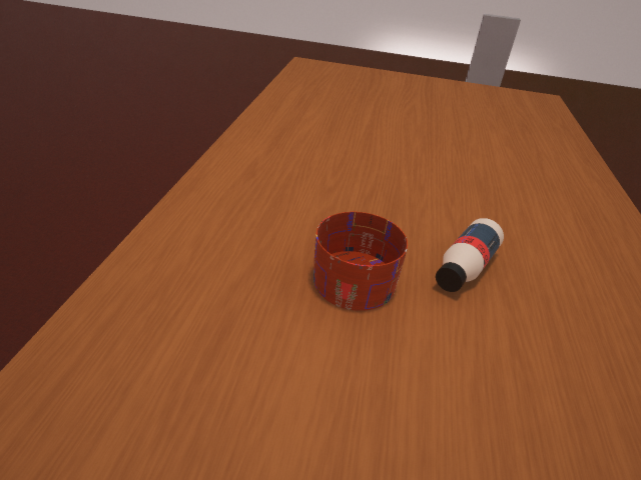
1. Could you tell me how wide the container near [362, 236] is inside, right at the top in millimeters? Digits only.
93
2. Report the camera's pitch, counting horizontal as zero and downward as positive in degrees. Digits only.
36
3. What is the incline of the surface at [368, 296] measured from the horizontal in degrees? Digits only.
87
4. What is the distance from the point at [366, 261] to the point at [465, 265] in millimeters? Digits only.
109
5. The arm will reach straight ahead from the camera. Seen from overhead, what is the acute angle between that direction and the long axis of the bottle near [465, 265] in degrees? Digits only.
33
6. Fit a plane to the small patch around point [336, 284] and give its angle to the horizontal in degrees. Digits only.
88
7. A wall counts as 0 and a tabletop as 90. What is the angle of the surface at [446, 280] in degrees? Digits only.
0
